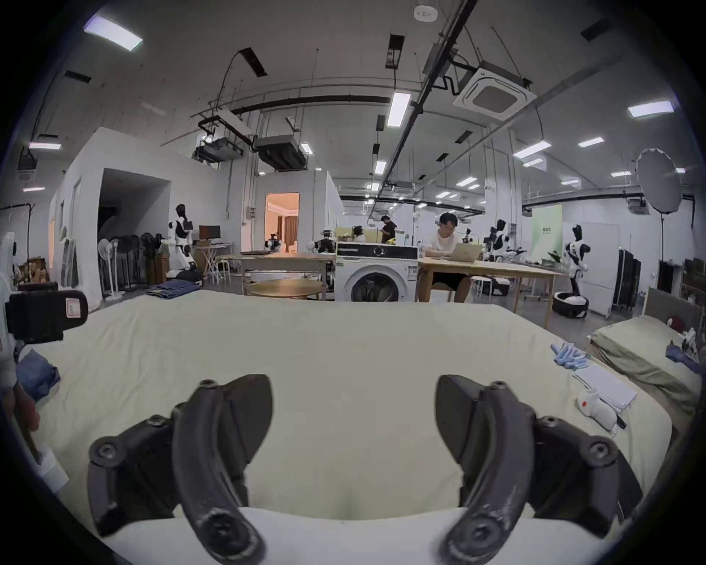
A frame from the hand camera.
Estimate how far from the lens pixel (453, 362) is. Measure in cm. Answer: 46.7 centimetres
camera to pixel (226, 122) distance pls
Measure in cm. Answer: 308.8 centimetres
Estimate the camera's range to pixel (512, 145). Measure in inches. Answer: 180.3 inches
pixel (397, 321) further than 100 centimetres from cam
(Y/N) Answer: N
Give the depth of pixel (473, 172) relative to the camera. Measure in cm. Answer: 645.8 centimetres
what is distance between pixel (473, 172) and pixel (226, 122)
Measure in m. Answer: 8.156 metres
